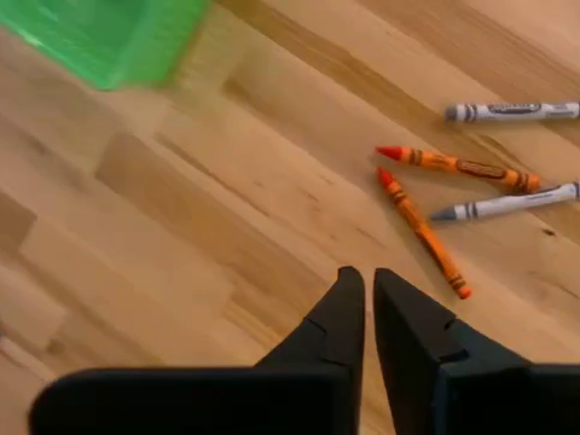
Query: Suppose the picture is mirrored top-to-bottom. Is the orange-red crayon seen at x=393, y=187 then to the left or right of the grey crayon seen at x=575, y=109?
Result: Left
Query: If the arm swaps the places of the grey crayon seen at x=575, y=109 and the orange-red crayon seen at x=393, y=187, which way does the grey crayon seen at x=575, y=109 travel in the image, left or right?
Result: Left
